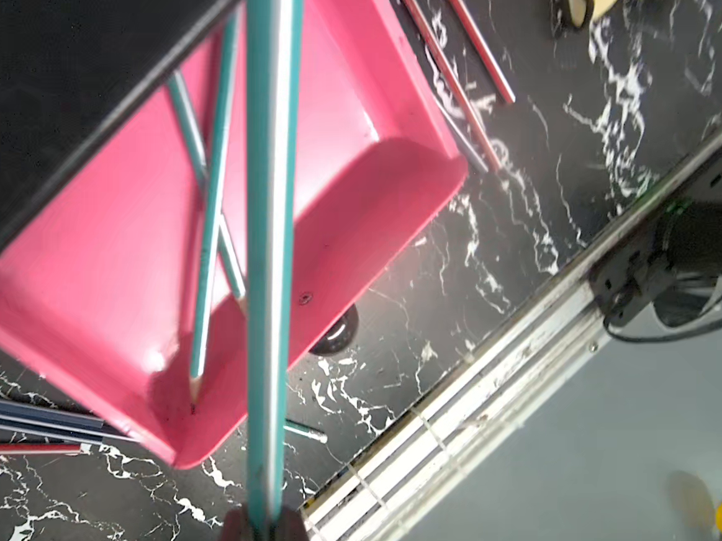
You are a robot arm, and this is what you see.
Say the depth of the point at (340, 293). Give it in cm. Round it. Answer in JSON. -> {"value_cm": 18}
In the actual world, the point at (483, 35) is how far from the point at (171, 262)? Give it in cm. Round it. Answer in JSON. -> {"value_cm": 32}
I need the actual distance from the point at (457, 499) to the point at (252, 118), not the on-screen one. Give it in cm. Round it. Answer in JSON. -> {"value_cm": 46}
how far apart the point at (423, 507) and the point at (340, 293)
Give it in cm. Round it. Answer in JSON. -> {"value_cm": 32}
Okay, how far behind the point at (252, 118) does the point at (171, 262) sit? Give it in cm. Round it. Answer in JSON. -> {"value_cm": 10}
